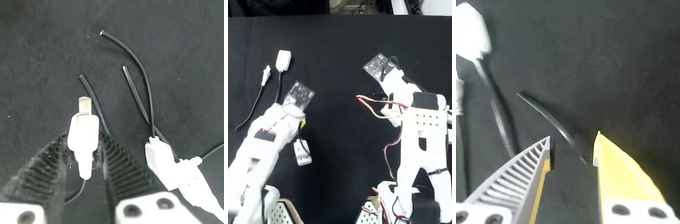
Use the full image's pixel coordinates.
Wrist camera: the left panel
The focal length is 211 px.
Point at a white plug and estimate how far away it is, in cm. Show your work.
Position in the image: (83, 132)
Opposite edges: (68, 135), (98, 140)
Apparent size = sqrt((98 - 68)^2 + (140 - 135)^2) = 30 px
Real size ≈ 1.7 cm
Depth = focal length * real size / apparent size = 211 * 1.7 / 30 = 12.0 cm
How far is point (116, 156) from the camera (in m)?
0.108
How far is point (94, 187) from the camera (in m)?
0.230
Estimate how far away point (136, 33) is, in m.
0.208
